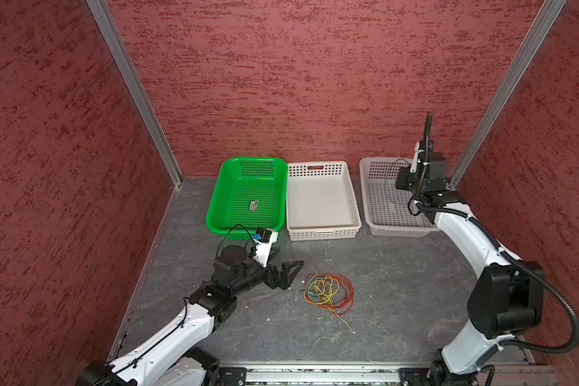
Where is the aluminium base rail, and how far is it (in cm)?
(266, 384), 76.3 cm
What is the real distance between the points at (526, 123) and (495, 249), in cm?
60.9
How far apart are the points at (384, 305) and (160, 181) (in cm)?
95.1
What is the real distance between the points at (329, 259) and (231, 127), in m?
0.604
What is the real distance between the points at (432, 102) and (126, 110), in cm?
102.5
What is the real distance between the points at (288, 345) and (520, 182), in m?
0.869
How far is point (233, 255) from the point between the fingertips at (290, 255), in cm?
20.8
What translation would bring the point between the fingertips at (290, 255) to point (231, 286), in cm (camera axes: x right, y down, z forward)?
-11.9, 3.5, -17.4
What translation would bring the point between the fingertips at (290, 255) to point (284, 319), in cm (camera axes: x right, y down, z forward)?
-2.2, 20.3, 6.8
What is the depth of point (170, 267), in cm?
97.6
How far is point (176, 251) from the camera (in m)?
1.020
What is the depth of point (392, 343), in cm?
82.7
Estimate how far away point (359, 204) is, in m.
1.059
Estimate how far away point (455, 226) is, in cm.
58.8
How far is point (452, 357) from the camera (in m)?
0.638
